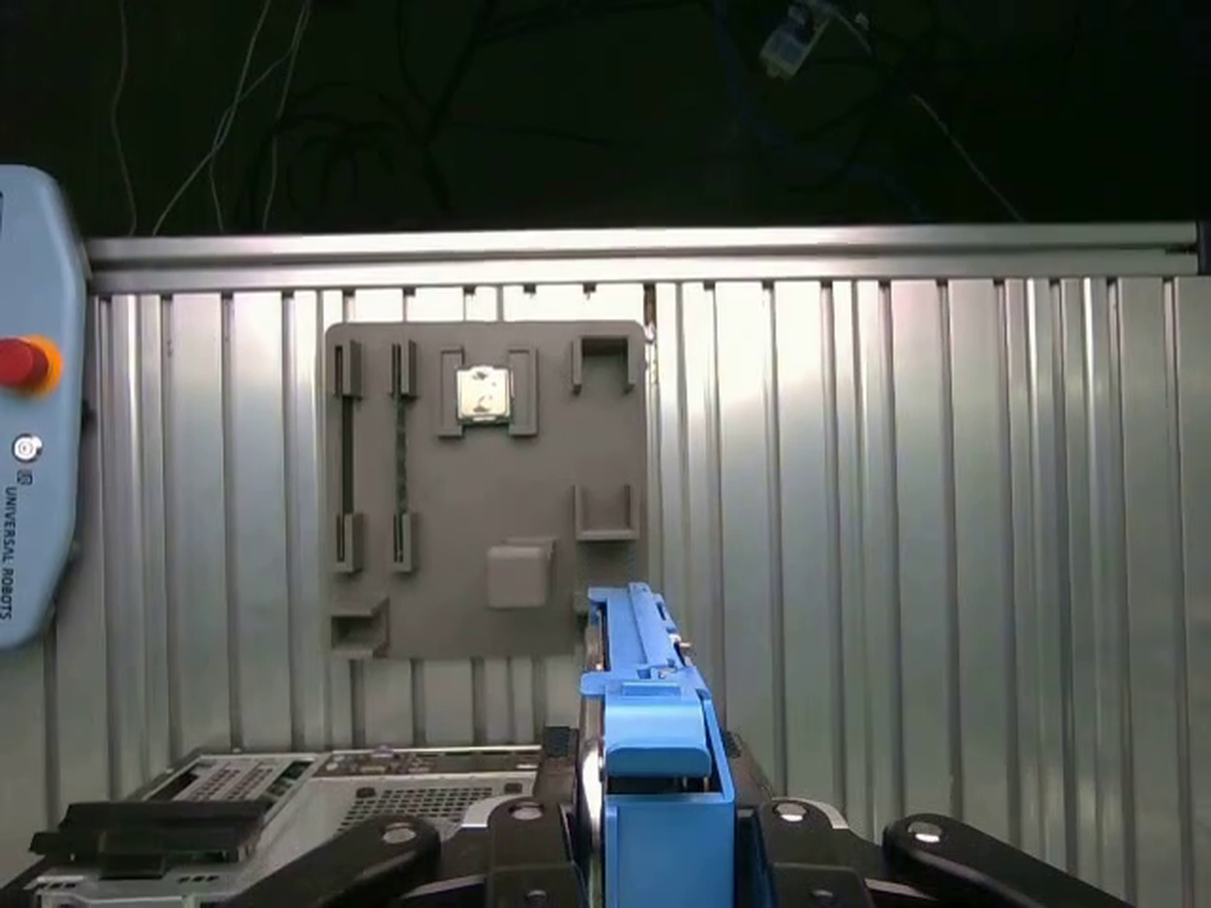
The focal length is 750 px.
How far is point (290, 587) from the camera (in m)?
0.487
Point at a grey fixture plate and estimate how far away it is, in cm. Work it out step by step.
Pixel: (481, 494)
Opposite edges: (485, 322), (485, 657)
Size in pixels = 657 - 322 = 335 px
Real size ~ 21.6 cm
Distance = focal length * real size / size in pixels = 750 * 21.6 / 335 = 48.4 cm
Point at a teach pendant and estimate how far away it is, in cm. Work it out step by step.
Pixel: (31, 417)
Opposite edges: (44, 173), (44, 625)
Size in pixels = 625 - 173 = 452 px
Real size ~ 27.8 cm
Distance = focal length * real size / size in pixels = 750 * 27.8 / 452 = 46.1 cm
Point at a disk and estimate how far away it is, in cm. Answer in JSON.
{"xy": [648, 729], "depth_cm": 12.1}
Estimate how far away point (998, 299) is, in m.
0.505
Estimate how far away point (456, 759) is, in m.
0.459
